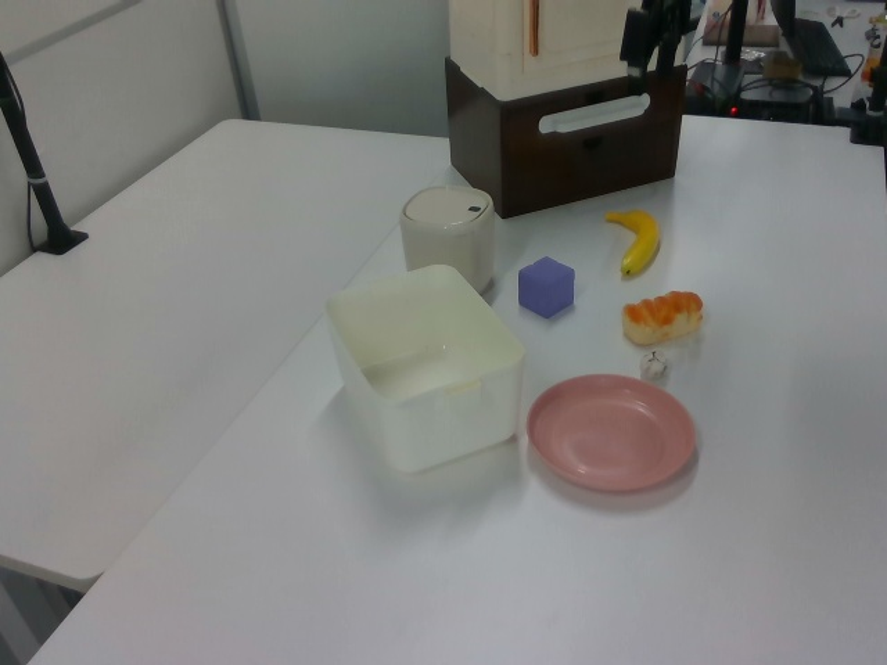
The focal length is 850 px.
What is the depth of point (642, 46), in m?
0.990
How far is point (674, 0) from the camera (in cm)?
102.6
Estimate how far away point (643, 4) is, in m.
0.995
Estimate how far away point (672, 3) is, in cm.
102.5
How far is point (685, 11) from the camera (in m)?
1.067
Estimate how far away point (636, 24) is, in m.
0.980
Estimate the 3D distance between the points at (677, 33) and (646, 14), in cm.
10.7
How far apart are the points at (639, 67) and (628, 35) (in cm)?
4.4
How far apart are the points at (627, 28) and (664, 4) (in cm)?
6.2
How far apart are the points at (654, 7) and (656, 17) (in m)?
0.012
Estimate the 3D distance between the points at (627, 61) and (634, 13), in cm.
5.5
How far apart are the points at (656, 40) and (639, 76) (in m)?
0.045
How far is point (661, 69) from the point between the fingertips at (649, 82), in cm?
4.3
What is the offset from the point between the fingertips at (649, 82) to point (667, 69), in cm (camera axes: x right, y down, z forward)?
2.9, -2.3, 2.3
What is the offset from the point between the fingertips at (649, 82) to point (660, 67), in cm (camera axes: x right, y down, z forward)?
2.1, -2.8, 2.7
